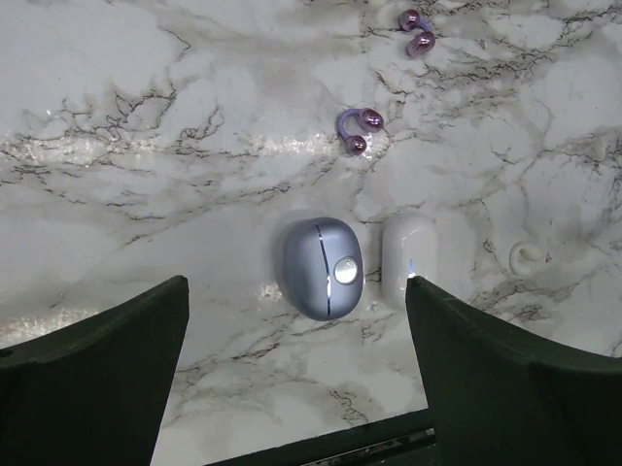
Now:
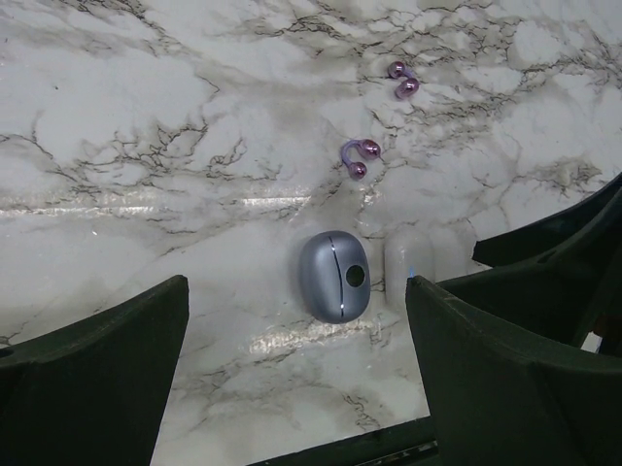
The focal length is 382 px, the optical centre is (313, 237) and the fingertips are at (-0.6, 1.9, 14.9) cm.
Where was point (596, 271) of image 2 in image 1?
out of view
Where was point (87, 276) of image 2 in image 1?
[40, 268]
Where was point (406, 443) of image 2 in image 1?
[396, 433]
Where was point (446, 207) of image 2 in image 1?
[457, 187]
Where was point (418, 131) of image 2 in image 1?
[431, 97]
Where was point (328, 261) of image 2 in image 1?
[315, 253]
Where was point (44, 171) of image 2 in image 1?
out of view
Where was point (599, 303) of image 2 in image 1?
out of view
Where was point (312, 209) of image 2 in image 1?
[301, 190]
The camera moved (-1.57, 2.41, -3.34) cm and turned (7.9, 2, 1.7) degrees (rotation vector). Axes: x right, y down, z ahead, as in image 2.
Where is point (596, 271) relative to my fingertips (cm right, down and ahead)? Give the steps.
In image 1: out of view, so can't triangulate
Depth by eye ≈ 15.0 cm
Right of the camera ≈ 11.3 cm
Down from the camera ≈ 1.3 cm
Offset = (right, down, depth) − fingertips = (11.3, 1.3, 15.0) − (-0.6, 1.9, 14.9) = (11.9, -0.6, 0.1) cm
Between the fingers? no
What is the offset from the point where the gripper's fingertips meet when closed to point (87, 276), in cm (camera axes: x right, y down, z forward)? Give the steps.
In image 1: (40, 268)
Lens distortion: small
With the camera's turn undone = (40, 268) rotated by (-7.9, -2, -1.7) degrees = (15, 332)
Disparity in x = 15 − 87 = -72 px
Pixels from centre = 15 − 313 = -298 px
Depth = (focal length × move right − pixels from centre × move ahead) / disparity = (382 × (-1.57) − (-298) × (-3.34)) / (-72) = (-599.74 − 995.32) / (-72) = -1595.06 / (-72) = 22.2 cm
Right of the camera ≈ -13.3 cm
Down from the camera ≈ 2.3 cm
Offset = (right, down, depth) − fingertips = (-13.3, 2.3, 22.2) − (-0.6, 1.9, 14.9) = (-12.7, 0.4, 7.3) cm
Between the fingers? no
